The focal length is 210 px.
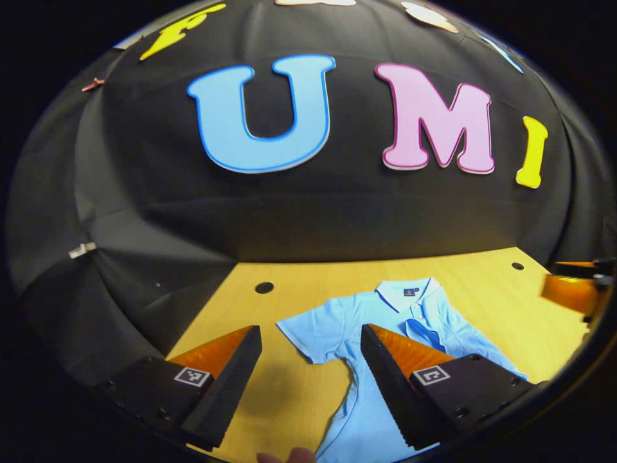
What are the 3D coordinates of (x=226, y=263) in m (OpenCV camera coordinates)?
(-0.264, 0.117, 0.617)

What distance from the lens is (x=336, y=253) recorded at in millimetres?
589

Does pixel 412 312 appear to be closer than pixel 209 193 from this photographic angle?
Yes

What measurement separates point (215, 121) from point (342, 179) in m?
0.341

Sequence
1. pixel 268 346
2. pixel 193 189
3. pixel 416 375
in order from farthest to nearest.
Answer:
pixel 193 189, pixel 268 346, pixel 416 375

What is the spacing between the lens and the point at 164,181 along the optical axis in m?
0.441

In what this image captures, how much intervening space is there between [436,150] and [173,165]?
66.2cm

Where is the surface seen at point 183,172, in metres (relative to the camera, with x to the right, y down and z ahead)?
(-0.318, -0.174, 0.435)

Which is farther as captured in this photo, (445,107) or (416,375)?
(445,107)

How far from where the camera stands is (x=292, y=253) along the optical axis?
59.1 cm

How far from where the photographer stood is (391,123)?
382 mm

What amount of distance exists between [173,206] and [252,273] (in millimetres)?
328

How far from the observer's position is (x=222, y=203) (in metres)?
0.498

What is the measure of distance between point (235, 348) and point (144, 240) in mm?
594

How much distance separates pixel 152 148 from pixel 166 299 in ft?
1.738

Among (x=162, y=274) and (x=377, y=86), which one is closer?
(x=377, y=86)

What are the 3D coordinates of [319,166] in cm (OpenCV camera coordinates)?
(2.4, -17.0, 44.9)

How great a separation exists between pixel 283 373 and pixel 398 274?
43.1cm

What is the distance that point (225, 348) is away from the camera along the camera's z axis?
0.102 m

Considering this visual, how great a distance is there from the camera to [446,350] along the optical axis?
247mm

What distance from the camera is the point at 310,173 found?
0.460 m

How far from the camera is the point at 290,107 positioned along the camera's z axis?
1.215ft

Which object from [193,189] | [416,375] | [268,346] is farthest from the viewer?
[193,189]
